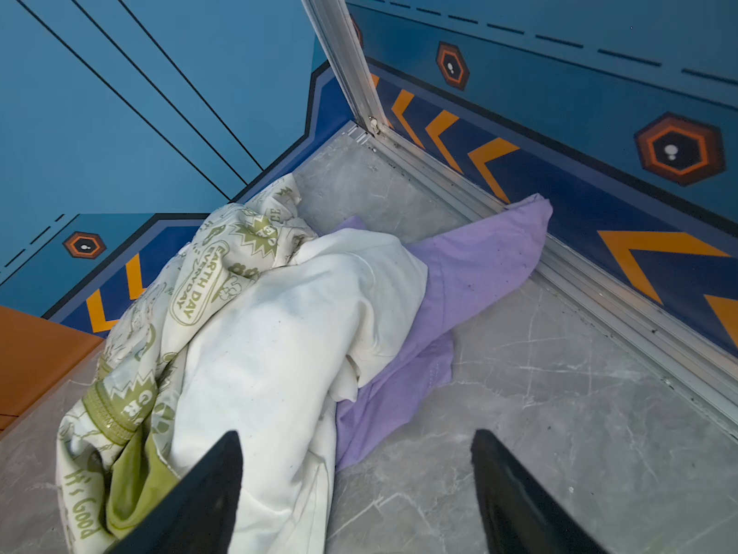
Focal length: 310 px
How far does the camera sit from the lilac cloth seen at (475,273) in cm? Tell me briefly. Roughly 27.5 cm.
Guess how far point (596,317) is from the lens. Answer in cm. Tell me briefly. Estimated at 26.2 cm.
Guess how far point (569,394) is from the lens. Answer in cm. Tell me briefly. About 24.6 cm.
